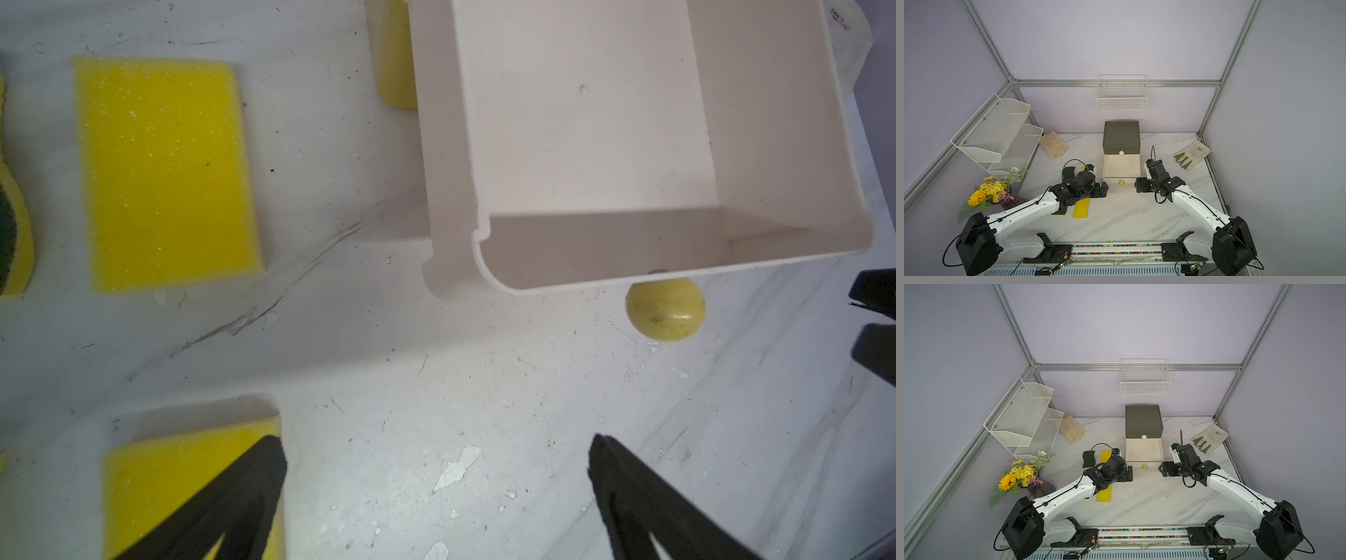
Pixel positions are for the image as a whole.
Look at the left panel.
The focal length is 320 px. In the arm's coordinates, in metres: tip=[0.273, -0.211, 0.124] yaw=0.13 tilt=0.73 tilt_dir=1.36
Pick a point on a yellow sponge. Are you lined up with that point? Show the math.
Yellow sponge: at (164, 169)
Where the gripper would land if lowered vertically: (391, 399)
Gap right in the image ≈ -0.123 m
Gap up in the image ≈ 0.114 m
Image right, in the arm's axes = (cos(yaw), sin(yaw)) = (cos(0.13), sin(0.13)) = (0.992, 0.130)
Image up, in the arm's axes = (-sin(yaw), cos(yaw)) = (-0.130, 0.992)
Move = gap right * image right + gap up * image up = -0.123 * (0.992, 0.130) + 0.114 * (-0.130, 0.992) = (-0.137, 0.097) m
Goal = tip + move = (0.273, -0.211) + (-0.137, 0.097) = (0.136, -0.114) m
Distance to move = sqrt((-0.137)^2 + 0.097^2) = 0.168 m
Lined up (within 0.02 m)? 0.168 >= 0.02, so no
